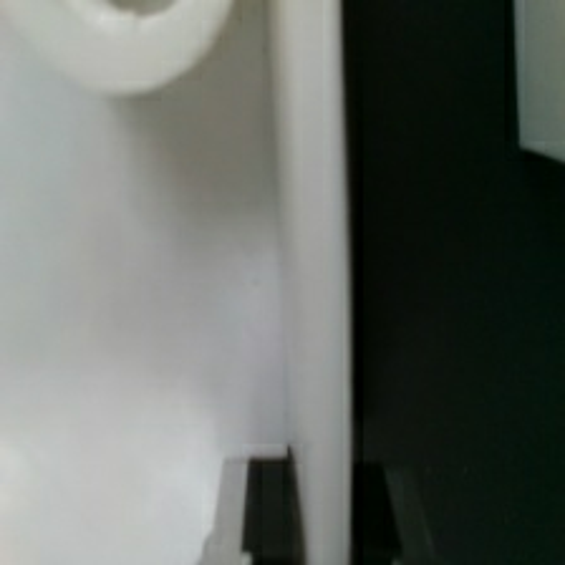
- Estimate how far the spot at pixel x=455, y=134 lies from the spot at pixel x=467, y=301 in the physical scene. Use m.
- 0.023m.
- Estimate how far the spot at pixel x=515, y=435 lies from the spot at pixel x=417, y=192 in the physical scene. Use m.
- 0.047m.
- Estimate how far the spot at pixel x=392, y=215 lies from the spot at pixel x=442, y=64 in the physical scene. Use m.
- 0.020m.
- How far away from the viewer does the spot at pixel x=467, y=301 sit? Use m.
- 0.094m.
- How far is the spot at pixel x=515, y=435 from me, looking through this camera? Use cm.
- 10.3cm.
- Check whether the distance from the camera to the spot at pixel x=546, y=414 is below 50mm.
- No.
